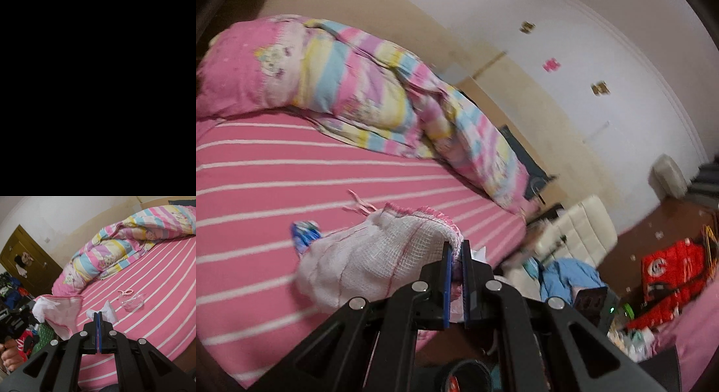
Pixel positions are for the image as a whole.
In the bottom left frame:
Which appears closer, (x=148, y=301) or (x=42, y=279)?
(x=148, y=301)

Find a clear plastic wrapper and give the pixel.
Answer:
[132, 301]

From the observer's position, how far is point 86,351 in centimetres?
6.7

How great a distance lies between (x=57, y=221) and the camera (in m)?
1.18

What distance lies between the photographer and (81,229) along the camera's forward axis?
139.6cm

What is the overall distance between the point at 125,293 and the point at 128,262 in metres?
0.27

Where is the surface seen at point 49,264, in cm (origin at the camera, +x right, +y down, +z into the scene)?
(-91.6, -55.8, 152.2)

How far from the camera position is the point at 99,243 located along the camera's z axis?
27.50 inches

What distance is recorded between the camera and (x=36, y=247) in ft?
4.21

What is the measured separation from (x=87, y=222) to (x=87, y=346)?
6.200ft

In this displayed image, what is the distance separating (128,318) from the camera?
1.218ft

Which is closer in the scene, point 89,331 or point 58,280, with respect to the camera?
point 89,331

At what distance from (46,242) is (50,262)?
40.9cm

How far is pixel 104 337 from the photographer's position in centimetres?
7.9

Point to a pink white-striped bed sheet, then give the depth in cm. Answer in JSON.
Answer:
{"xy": [165, 289], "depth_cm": 33.1}

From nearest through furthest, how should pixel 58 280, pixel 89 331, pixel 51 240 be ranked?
pixel 89 331 < pixel 58 280 < pixel 51 240

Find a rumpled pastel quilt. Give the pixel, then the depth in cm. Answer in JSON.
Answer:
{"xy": [112, 253], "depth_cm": 62.6}

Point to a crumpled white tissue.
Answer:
(109, 312)

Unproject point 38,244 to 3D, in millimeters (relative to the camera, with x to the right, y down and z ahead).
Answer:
(-1108, -911, 1290)

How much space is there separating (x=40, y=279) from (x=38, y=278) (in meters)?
0.07

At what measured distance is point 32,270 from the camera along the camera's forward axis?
1.45 m
